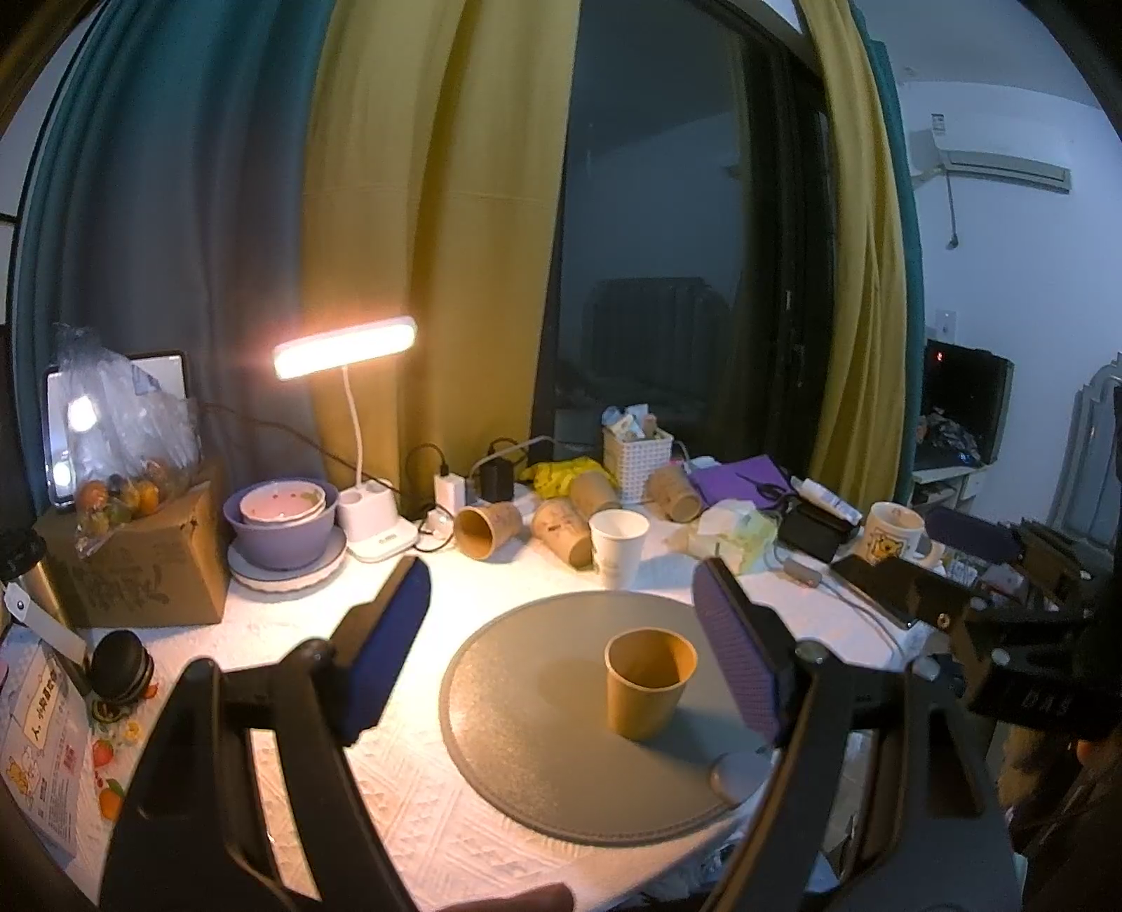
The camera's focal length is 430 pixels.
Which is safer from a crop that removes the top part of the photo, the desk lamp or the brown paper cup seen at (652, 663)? the brown paper cup
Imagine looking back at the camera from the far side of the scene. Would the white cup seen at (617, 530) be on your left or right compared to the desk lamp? left
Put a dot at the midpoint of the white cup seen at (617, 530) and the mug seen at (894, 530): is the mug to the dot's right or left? right
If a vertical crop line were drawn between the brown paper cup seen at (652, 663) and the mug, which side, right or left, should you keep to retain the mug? right
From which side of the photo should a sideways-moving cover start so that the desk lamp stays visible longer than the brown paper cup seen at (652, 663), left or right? right
